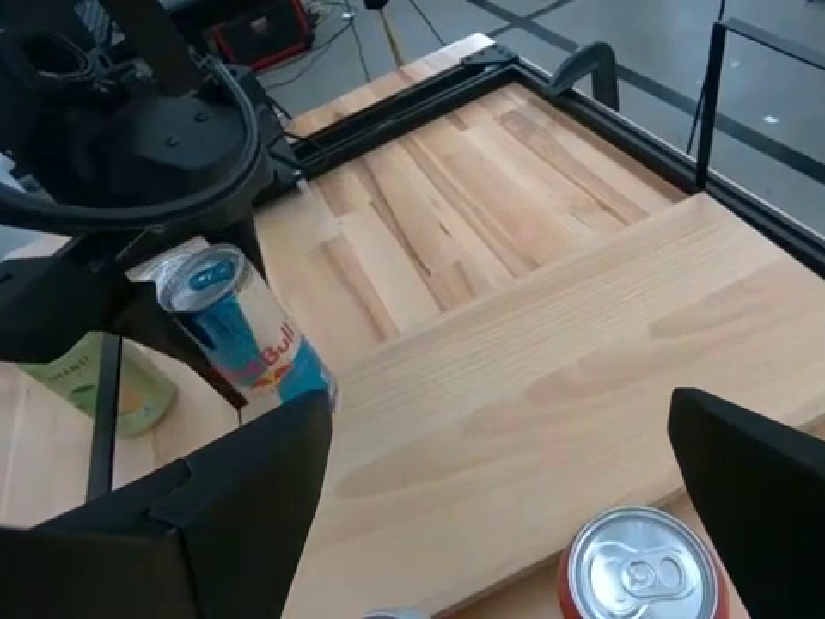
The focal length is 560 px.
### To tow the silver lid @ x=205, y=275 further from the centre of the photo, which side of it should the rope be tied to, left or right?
left

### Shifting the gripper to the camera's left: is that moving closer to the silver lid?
yes

